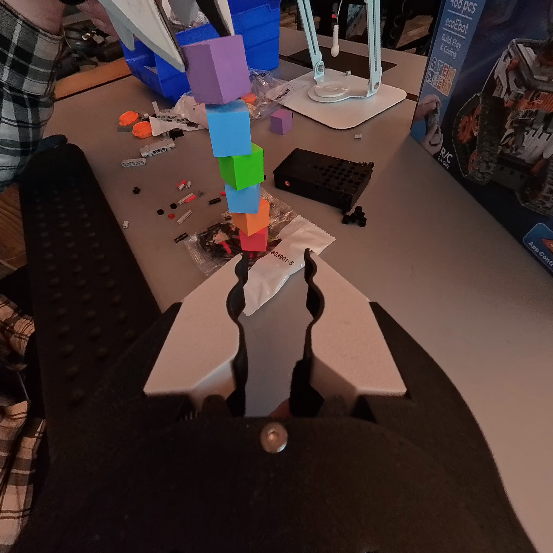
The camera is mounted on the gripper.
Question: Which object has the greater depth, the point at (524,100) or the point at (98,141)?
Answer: point at (98,141)

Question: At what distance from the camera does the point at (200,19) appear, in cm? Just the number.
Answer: 42.9

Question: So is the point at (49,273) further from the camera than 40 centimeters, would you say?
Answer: No

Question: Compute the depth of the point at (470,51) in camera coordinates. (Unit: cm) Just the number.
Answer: 22.0

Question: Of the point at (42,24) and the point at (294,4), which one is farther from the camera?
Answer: point at (294,4)

